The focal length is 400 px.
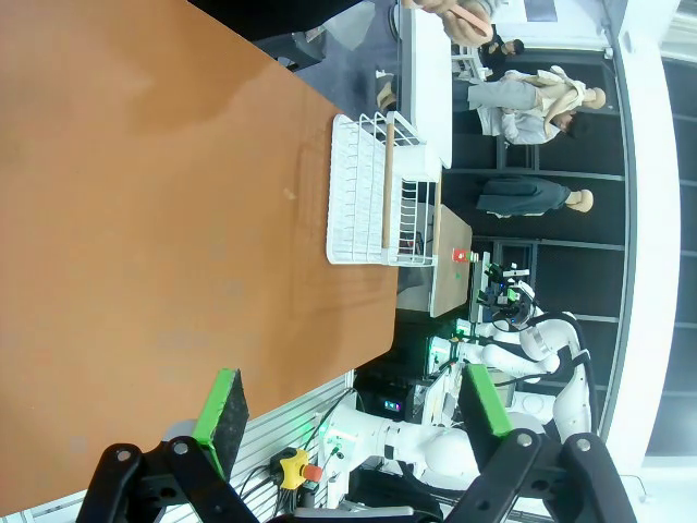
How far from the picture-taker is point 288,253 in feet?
2.218

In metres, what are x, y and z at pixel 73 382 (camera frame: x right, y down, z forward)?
(-0.281, 0.118, 0.324)

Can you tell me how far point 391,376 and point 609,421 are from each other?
3.617 meters

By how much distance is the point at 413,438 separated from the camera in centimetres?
96.5

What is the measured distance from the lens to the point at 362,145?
914mm

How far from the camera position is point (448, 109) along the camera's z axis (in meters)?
1.544

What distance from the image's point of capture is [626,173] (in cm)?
382.5

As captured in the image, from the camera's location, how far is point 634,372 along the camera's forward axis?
3645mm

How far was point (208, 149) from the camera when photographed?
48.4 centimetres

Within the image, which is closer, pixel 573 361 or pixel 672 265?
pixel 573 361

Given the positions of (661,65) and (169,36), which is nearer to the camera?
(169,36)

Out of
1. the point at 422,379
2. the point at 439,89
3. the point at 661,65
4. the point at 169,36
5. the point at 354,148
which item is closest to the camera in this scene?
the point at 169,36

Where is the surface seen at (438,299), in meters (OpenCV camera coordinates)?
(0.485, 0.168, 2.065)

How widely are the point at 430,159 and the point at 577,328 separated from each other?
635 millimetres

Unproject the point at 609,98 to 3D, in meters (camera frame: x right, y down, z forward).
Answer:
(3.264, -2.106, 3.832)

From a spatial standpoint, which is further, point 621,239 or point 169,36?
point 621,239

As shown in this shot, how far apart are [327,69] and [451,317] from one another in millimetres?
1829

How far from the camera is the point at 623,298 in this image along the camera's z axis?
12.811 ft

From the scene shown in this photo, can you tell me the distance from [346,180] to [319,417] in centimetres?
61.6

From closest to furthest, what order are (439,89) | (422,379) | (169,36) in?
(169,36), (439,89), (422,379)

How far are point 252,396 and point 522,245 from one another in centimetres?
463.4

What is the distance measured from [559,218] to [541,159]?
76.7 cm

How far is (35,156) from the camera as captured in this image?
27.3 cm
